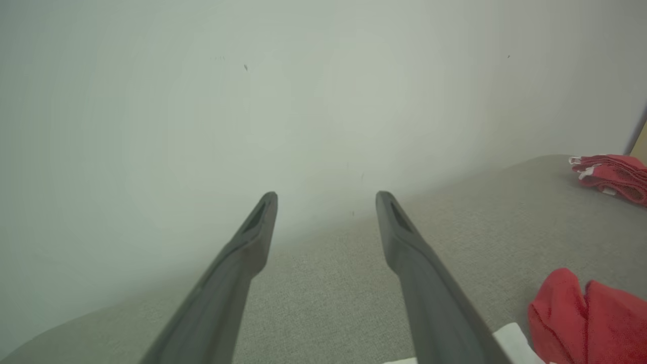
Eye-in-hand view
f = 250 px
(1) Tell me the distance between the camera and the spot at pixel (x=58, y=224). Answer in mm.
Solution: 369
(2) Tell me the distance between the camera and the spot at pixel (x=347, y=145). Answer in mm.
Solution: 493
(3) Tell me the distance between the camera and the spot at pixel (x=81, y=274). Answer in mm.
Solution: 414
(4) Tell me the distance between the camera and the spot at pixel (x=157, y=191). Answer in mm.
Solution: 405
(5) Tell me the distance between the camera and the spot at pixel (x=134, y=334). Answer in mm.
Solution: 275
